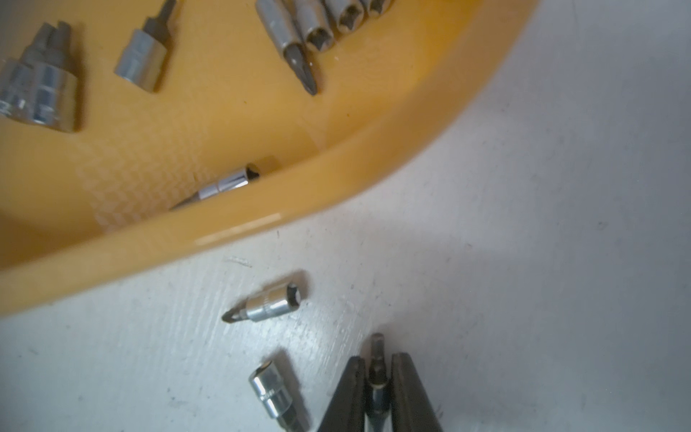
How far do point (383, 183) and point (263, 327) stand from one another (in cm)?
7.2

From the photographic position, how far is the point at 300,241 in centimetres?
9.6

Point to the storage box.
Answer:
(262,224)

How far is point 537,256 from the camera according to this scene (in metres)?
0.09

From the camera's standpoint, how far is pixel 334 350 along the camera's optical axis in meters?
0.10

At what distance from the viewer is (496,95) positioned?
0.304 feet

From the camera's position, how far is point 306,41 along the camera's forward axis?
0.09m

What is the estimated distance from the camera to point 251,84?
0.310ft

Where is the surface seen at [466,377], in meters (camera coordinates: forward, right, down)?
(0.093, 0.043, 0.056)

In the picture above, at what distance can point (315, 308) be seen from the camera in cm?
9.6

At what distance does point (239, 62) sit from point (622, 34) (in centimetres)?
14.5

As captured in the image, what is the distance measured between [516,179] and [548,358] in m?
0.07

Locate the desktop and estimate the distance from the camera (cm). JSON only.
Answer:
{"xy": [524, 262], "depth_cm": 9.3}

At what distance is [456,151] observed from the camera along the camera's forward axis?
0.308 feet

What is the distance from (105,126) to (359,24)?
0.11 meters

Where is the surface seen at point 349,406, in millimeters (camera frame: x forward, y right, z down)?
(65, -1, 46)
